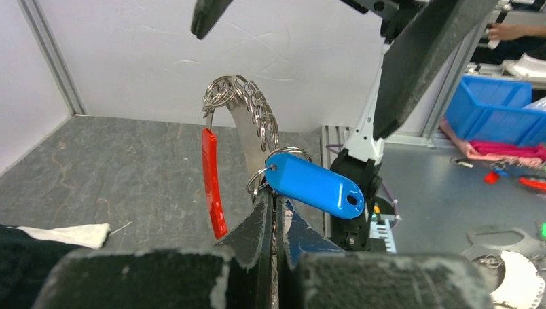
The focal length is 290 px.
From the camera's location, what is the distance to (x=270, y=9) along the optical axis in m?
0.664

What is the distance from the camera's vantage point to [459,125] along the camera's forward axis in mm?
757

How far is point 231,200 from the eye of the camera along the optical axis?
61.6cm

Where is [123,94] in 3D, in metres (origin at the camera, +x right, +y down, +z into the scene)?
(-0.425, -0.170, 0.841)

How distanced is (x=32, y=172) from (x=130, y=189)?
23.9 centimetres

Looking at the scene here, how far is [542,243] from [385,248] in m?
0.315

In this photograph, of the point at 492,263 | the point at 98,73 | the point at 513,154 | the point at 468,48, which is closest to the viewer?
the point at 492,263

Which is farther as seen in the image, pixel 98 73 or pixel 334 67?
pixel 98 73

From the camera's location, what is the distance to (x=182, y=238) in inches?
21.28

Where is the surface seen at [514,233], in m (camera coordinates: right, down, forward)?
(0.480, 0.157, 0.565)

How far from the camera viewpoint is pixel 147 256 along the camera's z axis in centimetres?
3.4

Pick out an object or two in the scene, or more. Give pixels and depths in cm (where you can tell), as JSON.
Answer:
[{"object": "red key tag", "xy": [213, 184], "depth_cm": 20.9}, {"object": "keyring", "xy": [248, 102]}, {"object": "blue key tag", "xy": [316, 184], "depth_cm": 12.5}]

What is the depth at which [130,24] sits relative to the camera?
28.24 inches

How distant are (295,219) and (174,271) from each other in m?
0.074

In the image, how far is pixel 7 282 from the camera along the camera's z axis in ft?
1.239

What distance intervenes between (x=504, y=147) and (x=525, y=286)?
40.8 cm

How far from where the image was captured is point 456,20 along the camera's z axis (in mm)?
108
